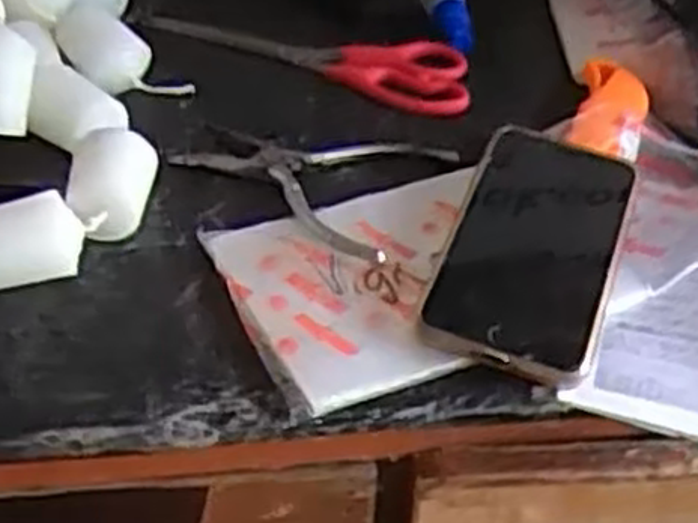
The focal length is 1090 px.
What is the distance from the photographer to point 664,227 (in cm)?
55.5

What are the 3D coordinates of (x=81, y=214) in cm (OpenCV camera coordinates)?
(-12.0, -2.1, 50.2)

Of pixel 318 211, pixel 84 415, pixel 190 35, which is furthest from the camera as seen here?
pixel 190 35

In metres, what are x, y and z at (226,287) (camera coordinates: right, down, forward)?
(-0.055, 0.012, 0.494)

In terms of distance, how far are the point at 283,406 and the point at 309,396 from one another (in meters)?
0.011

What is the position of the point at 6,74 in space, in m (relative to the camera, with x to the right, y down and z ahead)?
(-0.160, -0.088, 0.525)

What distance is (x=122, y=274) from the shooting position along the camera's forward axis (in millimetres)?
504

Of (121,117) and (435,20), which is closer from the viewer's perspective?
(121,117)

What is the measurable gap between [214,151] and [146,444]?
7.43 inches

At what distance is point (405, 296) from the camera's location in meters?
0.493

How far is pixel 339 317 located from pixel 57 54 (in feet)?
0.721

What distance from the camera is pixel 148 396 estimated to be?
0.441m

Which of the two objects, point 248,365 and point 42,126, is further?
point 42,126

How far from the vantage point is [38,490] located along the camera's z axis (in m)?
0.448

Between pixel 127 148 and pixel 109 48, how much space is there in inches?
3.78

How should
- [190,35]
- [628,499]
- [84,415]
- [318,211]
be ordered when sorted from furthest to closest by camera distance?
[190,35], [318,211], [628,499], [84,415]

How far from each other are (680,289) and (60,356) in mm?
286

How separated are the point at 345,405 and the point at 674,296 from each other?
6.91 inches

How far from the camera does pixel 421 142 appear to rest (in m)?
0.589

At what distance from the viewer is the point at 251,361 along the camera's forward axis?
0.461 meters

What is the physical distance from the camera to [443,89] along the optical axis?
0.629m

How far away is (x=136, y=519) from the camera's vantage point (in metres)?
0.466

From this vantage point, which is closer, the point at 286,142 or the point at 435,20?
the point at 286,142
